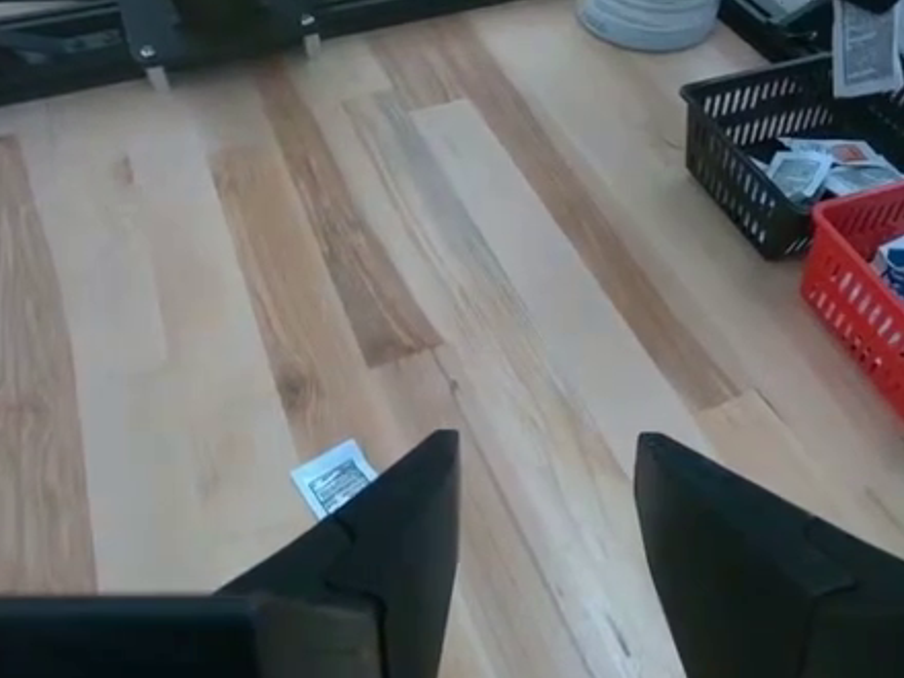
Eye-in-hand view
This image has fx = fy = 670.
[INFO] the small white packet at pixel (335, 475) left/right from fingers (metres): 0.078 to the left
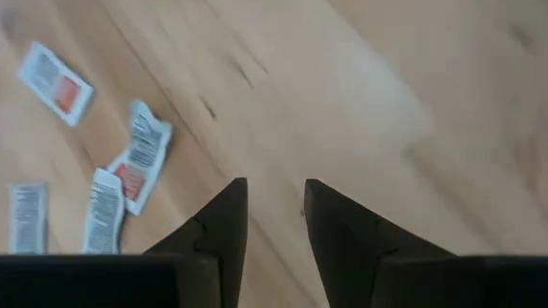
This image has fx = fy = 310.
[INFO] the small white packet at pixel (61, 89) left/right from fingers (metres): 0.137 to the left
